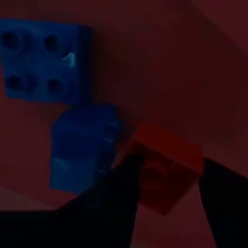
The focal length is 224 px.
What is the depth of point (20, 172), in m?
0.134
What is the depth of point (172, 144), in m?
0.104
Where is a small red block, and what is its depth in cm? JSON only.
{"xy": [160, 171], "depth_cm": 9.8}
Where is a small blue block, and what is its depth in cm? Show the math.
Location: (82, 155)
Edge pixels: (52, 147), (116, 151)
Size in the image = √((116 - 52)² + (151 - 147)²) = 64 px
Physical size ≈ 2.8 cm
Depth = focal length · physical size / size in the image = 224 · 2.8 / 64 = 9.8 cm
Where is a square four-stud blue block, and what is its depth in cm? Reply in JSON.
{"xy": [42, 61], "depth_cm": 8.6}
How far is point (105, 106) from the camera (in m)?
0.113
